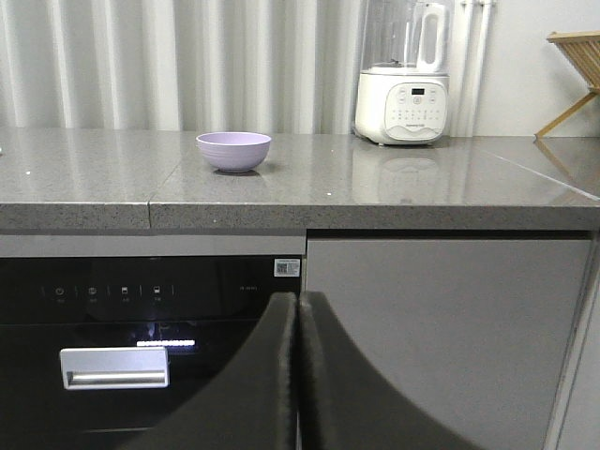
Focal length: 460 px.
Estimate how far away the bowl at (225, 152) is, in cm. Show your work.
Real span ≈ 11.9 cm
Edge pixels: (201, 152), (268, 152)
Apparent span = 268 − 201 = 67 px
Distance from the camera = focal length × real span / apparent span = 460 × 11.9 / 67 = 81.7 cm
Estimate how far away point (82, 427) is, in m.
0.794
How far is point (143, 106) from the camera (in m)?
1.291
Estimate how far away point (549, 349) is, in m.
0.840
